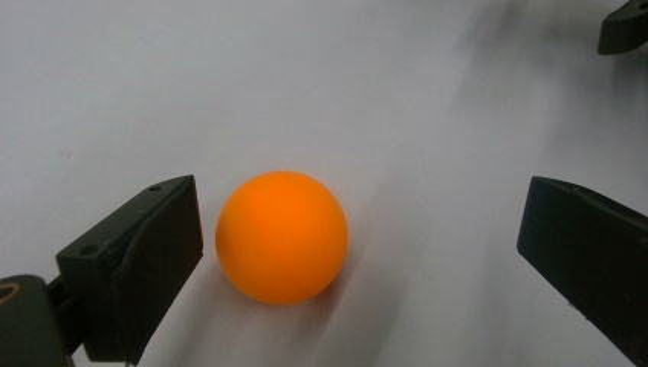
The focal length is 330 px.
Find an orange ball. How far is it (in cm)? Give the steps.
Position in the image: (281, 233)
Endpoints: (216, 237), (347, 237)
Apparent size = 347 - 216 = 131 px
Actual size: about 3.8 cm
Depth = focal length * actual size / apparent size = 330 * 3.8 / 131 = 9.6 cm
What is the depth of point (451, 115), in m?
0.170
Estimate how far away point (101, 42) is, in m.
0.159
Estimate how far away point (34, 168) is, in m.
0.122
